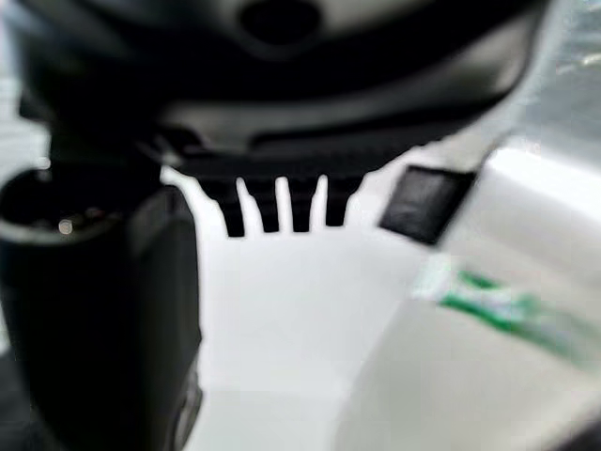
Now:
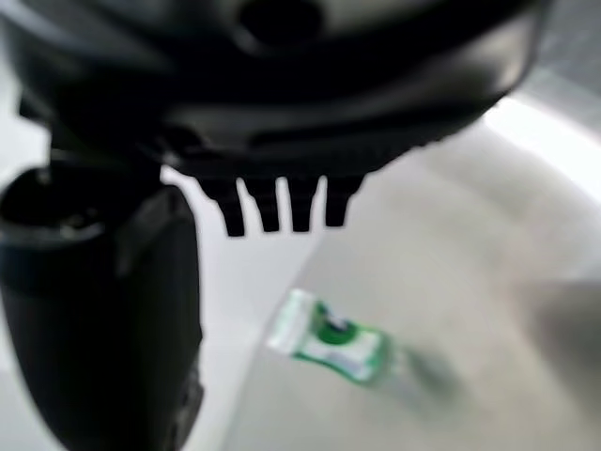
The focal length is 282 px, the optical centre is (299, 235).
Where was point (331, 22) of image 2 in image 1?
on the gripper
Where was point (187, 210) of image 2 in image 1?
on the gripper
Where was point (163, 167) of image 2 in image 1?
on the gripper
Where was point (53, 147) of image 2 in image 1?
on the gripper
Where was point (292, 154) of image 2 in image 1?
on the gripper
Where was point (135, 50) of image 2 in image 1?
on the gripper
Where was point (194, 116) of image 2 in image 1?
on the gripper
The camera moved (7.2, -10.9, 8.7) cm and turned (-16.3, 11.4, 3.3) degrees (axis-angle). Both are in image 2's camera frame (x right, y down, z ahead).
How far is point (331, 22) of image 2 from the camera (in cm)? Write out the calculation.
Match in image 1: it moves with the camera, so can't triangulate
Estimated depth ≈ 4.2 cm
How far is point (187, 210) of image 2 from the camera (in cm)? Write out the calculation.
Match in image 1: it moves with the camera, so can't triangulate
Estimated depth ≈ 7.1 cm
